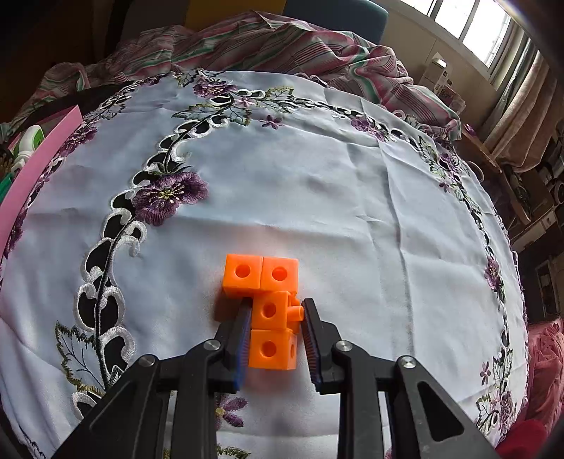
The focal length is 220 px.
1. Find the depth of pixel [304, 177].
roughly 0.182 metres
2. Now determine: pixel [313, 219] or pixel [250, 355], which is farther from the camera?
pixel [313, 219]
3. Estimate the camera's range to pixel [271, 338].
roughly 0.099 metres
